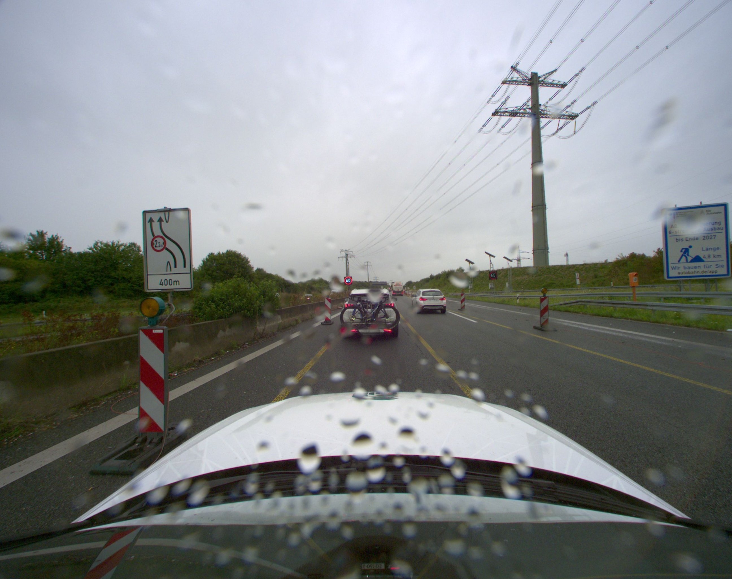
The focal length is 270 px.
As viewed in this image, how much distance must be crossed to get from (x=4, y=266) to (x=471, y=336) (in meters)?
61.1

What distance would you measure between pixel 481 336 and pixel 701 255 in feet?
57.0

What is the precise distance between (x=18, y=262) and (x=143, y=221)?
55.0 metres

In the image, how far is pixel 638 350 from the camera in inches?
250

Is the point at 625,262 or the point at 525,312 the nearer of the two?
the point at 525,312

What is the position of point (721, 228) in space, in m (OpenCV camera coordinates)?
(19.82, -3.28, 15.48)

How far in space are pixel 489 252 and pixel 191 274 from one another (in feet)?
119

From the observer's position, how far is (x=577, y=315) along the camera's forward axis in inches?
560

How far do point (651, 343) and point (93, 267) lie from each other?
213 ft

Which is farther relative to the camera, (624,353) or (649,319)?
(649,319)

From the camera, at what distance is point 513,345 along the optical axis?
720cm

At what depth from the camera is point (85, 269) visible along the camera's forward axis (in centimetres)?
4395

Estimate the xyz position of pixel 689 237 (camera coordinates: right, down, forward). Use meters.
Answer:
(18.42, -2.87, 15.86)

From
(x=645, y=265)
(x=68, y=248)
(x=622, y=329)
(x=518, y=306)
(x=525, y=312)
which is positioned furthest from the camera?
(x=68, y=248)

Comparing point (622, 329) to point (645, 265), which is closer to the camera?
point (622, 329)

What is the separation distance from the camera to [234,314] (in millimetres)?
7846

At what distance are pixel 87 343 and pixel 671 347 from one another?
39.0ft

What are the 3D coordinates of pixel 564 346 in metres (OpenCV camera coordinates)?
(4.91, 1.46, 6.97)

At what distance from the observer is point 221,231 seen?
7051 mm

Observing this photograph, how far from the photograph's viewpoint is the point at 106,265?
46.6 metres

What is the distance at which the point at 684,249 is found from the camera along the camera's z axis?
52.2 ft

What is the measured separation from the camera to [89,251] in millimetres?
46896

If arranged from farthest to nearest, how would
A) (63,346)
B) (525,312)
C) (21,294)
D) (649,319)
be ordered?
(21,294) > (525,312) > (649,319) > (63,346)
